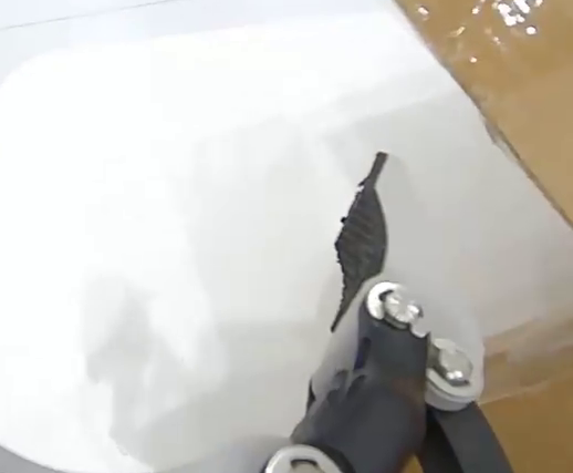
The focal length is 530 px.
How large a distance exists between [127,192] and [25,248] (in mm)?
65

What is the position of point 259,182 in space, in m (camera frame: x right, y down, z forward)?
(-0.014, -0.029, 0.306)

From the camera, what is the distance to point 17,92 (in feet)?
0.978

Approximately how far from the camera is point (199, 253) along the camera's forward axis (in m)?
0.288

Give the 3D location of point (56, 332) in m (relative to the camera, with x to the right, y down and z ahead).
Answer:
(-0.112, 0.052, 0.261)

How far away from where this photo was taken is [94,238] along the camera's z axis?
0.279m

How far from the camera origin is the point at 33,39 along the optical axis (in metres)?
1.076

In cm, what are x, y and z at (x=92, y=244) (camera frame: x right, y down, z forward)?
(-10.1, 0.7, 27.8)

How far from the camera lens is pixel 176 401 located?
0.263 meters

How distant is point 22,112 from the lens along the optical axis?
295 mm

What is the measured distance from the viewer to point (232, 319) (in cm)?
28.0

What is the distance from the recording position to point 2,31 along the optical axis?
3.523 ft

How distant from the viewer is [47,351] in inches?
10.12

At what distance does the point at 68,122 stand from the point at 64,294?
0.105m

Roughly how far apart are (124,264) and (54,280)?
0.125 ft
